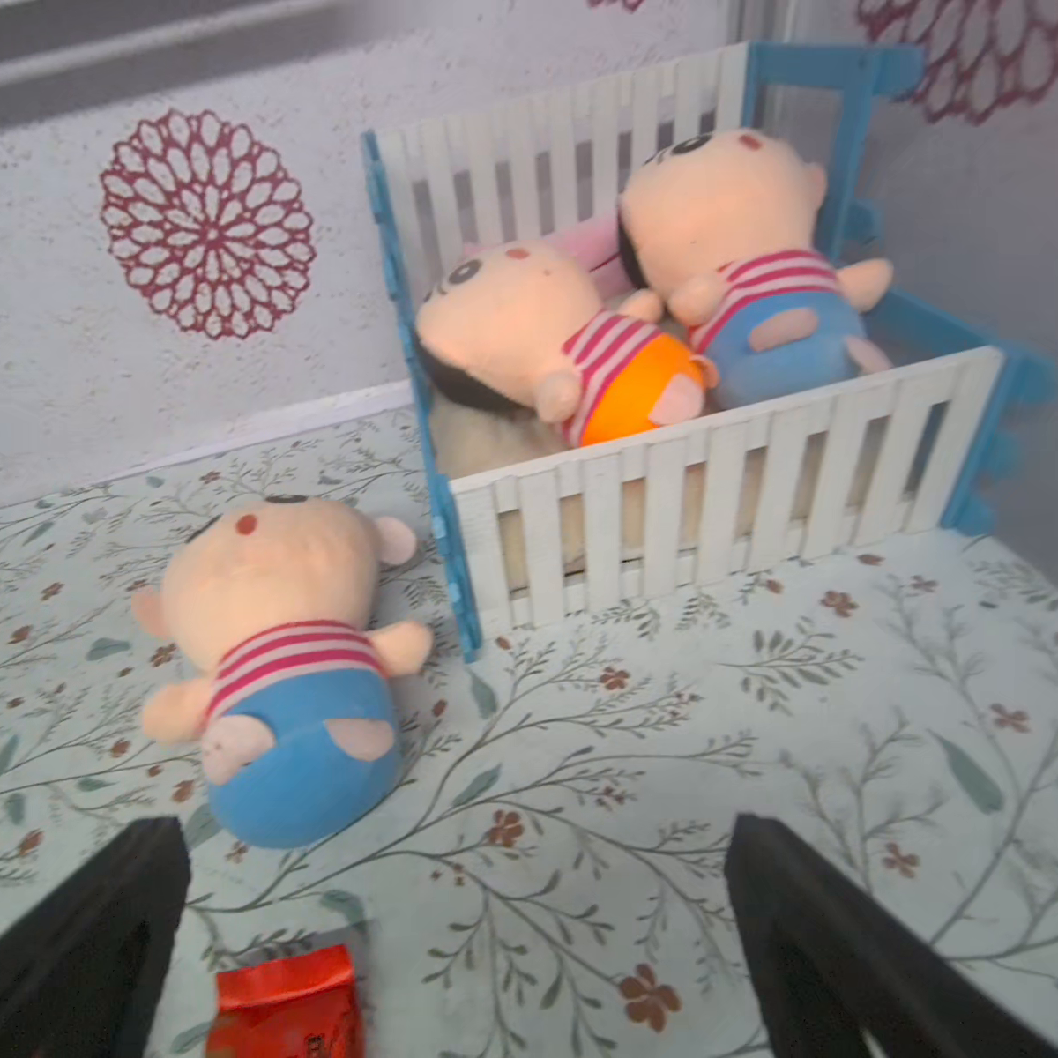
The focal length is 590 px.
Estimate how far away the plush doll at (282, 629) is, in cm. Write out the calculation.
True size ≈ 15.5 cm
Edge pixels: (271, 496), (301, 844)
Size in the image = √((301 − 271)² + (844 − 496)²) = 349 px
Depth = focal length × true size / size in the image = 590 × 15.5 / 349 = 26.2 cm
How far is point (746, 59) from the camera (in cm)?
42.8
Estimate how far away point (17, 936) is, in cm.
6.8
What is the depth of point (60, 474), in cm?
59.0
